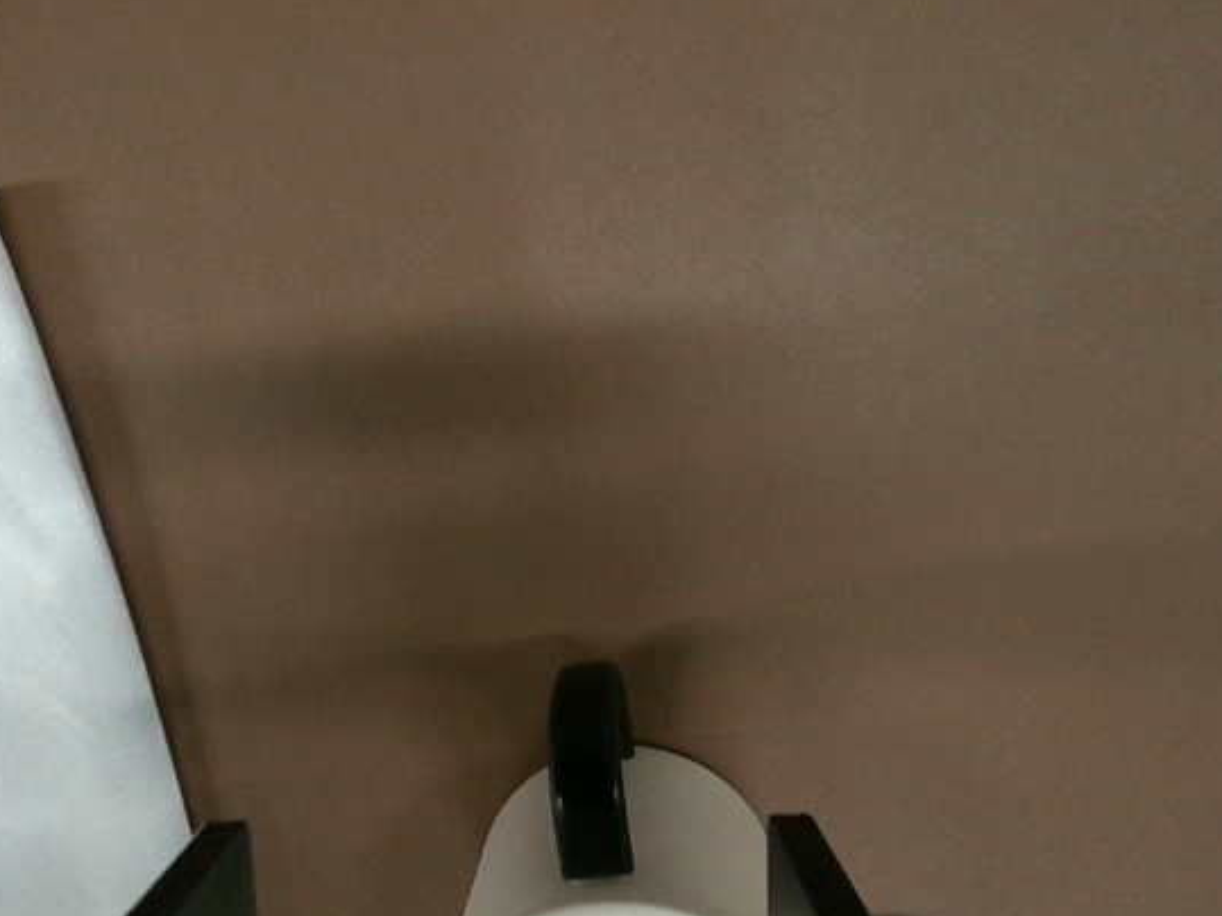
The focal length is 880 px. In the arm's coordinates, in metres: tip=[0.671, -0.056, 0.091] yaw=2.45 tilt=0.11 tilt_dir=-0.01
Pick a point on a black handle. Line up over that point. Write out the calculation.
Black handle: at (592, 767)
Where the gripper would land: (537, 731)
Offset right in the image ≈ 0.014 m
Offset up in the image ≈ -0.003 m
Image right, in the arm's axes = (cos(yaw), sin(yaw)) = (cos(2.45), sin(2.45)) = (-0.770, 0.638)
Image up, in the arm's axes = (-sin(yaw), cos(yaw)) = (-0.638, -0.770)
Move = offset right × image right + offset up × image up = 0.014 × (-0.770, 0.638) + (-0.003) × (-0.638, -0.770) = (-0.009, 0.011) m
New position = tip + move = (0.671, -0.056) + (-0.009, 0.011) = (0.662, -0.045) m
Length of the move = √((-0.009)² + 0.011²) = 0.014 m
Lined up before the move (within 0.02 m)? 0.014 < 0.02, so yes
